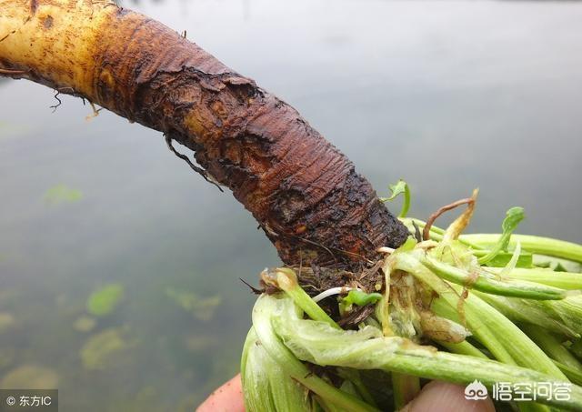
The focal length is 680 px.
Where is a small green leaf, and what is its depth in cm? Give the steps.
Location: (506, 234)
Opposite edges: (483, 264), (521, 207)
Size in pixels = √((521 − 483)² + (264 − 207)²) = 69 px
Real size ≈ 1.5 cm
Distance = focal length × real size ÷ size in pixels = 680 × 1.5 ÷ 69 = 14.8 cm
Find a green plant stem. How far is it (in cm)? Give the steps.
Location: (482, 319)
Opposite edges: (395, 254), (564, 377)
Size in pixels = √((564 − 395)² + (377 − 254)²) = 209 px
Real size ≈ 4.6 cm
Distance = focal length × real size ÷ size in pixels = 680 × 4.6 ÷ 209 = 15.0 cm
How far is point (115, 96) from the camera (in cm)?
17.5
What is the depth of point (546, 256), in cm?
19.8
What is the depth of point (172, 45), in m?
0.171
